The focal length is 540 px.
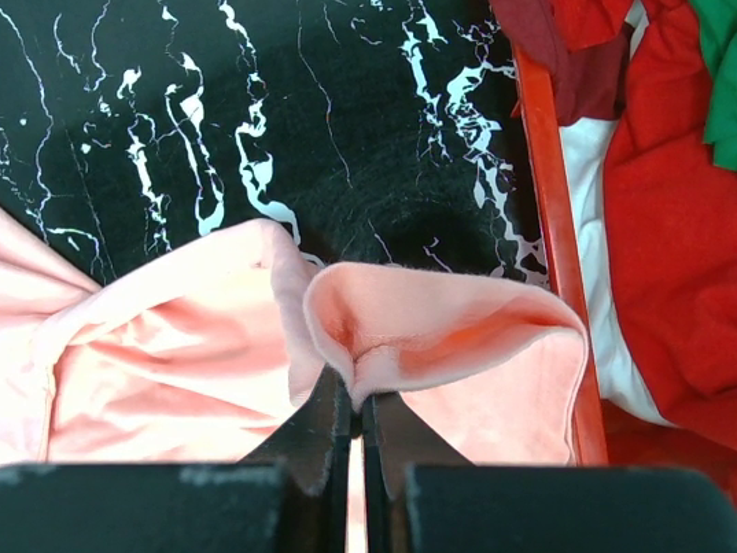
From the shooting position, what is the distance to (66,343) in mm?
343

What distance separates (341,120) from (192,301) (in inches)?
5.77

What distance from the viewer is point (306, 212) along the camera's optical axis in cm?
34.6

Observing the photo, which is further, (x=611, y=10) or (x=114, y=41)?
(x=114, y=41)

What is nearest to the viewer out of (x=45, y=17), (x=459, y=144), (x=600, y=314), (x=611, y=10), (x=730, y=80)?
(x=730, y=80)

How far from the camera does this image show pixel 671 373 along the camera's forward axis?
0.932 feet

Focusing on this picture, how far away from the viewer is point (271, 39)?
13.57 inches

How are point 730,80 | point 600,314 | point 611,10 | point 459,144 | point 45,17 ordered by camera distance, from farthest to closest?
point 45,17 > point 459,144 > point 600,314 > point 611,10 > point 730,80

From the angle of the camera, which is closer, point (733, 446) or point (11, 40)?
point (733, 446)

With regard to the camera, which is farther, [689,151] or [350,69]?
[350,69]

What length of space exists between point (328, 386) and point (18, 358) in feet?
1.088

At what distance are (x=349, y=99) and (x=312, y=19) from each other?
0.180 ft

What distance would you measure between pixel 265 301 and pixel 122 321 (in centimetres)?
9.1

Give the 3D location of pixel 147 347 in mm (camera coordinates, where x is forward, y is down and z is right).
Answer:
(339, 46, -141)

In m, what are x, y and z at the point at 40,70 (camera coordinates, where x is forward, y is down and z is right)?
(0.362, -0.138, -0.221)

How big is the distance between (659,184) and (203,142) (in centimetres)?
27.2

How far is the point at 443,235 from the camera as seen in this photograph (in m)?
0.338

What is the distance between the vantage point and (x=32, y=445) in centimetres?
36.0

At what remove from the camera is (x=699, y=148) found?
0.911 ft

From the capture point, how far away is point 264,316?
0.339 m

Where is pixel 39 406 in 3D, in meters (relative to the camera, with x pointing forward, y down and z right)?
(0.359, 0.089, -0.226)

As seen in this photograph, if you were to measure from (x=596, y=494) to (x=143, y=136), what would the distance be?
14.86 inches

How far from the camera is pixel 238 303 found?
336mm
